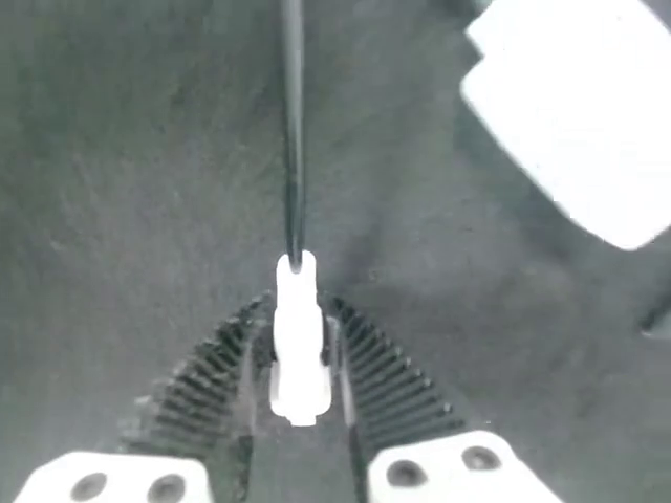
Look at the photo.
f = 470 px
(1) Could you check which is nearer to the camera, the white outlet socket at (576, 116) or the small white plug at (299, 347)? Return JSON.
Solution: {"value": "white outlet socket"}
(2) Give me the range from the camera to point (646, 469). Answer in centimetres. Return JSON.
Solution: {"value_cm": 15.9}
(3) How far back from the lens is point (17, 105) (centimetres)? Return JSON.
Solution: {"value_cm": 11.3}
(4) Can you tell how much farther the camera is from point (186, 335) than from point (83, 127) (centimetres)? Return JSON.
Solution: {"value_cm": 2.3}
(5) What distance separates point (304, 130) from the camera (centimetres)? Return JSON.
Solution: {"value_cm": 11.5}
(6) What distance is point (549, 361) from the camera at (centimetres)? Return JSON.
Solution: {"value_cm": 14.2}
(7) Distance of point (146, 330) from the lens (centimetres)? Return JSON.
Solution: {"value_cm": 13.8}
